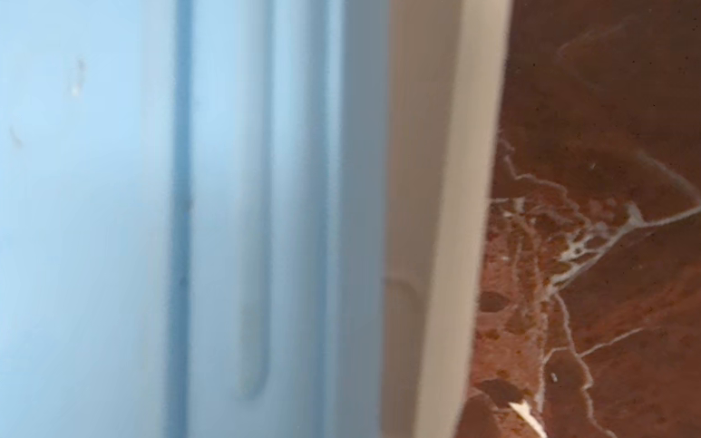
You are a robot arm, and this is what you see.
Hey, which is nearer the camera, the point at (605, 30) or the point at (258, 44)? the point at (258, 44)
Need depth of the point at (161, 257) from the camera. 2.7 in
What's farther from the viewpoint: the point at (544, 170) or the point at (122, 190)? the point at (544, 170)
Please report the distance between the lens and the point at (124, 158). 2.8 in
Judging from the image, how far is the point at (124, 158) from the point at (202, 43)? 0.6 in
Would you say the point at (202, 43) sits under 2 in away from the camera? no
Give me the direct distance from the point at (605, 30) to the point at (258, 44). 7.6 in
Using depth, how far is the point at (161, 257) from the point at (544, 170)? 7.3 in
